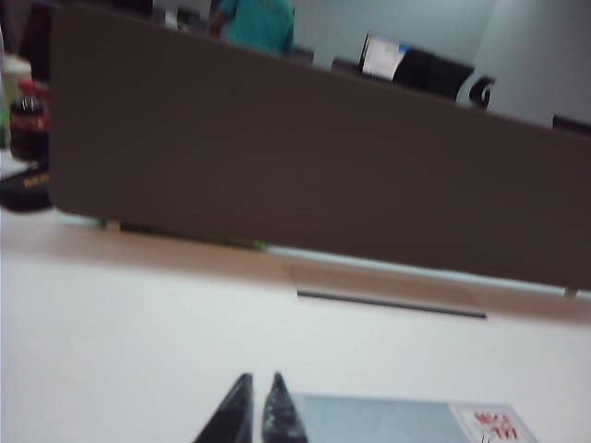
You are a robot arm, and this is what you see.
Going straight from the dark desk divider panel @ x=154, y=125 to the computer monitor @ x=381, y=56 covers 121.3 inches.
